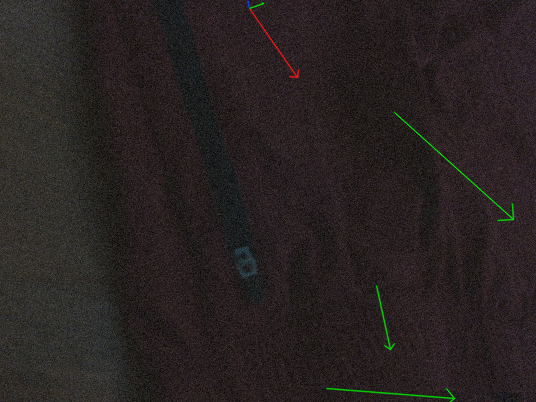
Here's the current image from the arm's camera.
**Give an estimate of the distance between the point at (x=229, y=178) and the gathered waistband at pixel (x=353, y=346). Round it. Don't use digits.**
eight centimetres

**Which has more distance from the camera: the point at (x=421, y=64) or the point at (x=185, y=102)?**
the point at (x=421, y=64)

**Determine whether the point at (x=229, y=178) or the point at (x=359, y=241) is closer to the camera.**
the point at (x=229, y=178)

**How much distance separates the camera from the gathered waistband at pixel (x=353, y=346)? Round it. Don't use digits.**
nineteen centimetres

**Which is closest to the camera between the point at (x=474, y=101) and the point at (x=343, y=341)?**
the point at (x=343, y=341)

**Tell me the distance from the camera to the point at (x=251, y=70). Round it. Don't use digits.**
twenty-one centimetres

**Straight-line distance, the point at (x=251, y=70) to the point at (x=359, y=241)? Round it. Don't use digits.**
eight centimetres

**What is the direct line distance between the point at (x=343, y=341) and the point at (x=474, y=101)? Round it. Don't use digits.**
nineteen centimetres

